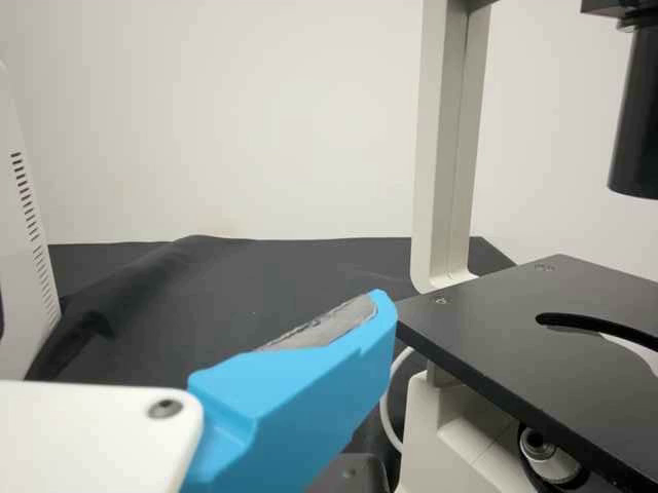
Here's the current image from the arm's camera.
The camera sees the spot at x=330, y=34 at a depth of 0.87 metres.
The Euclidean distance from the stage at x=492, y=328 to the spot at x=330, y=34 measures 0.78 metres.
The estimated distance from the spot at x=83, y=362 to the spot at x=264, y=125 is 0.58 metres.
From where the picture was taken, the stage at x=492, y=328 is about 0.25 metres away.
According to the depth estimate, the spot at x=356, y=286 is 0.75 metres from the camera.
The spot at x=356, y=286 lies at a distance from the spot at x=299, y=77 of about 0.45 metres.
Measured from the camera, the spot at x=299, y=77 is 0.90 metres away.
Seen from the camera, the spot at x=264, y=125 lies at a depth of 0.94 metres.
